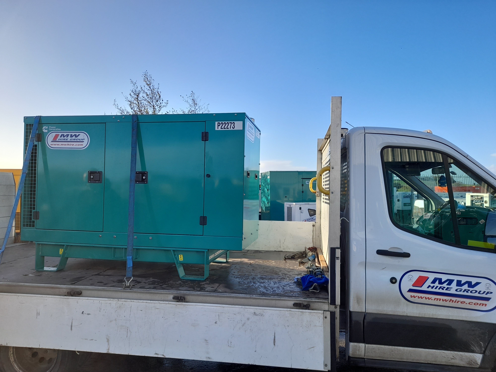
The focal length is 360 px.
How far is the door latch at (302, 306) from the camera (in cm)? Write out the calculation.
Opposite edges: (292, 303), (310, 307)
Actual size ≈ 12.7 cm
Apparent size = √((310 − 292)² + (307 − 303)²) = 18 px
Distance = focal length × actual size ÷ apparent size = 360 × 12.7 ÷ 18 = 254.0 cm
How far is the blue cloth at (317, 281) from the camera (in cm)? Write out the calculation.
Opposite edges: (301, 283), (328, 279)
Actual size ≈ 22.1 cm
Apparent size = √((328 − 301)² + (283 − 279)²) = 27 px
Distance = focal length × actual size ÷ apparent size = 360 × 22.1 ÷ 27 = 294.7 cm
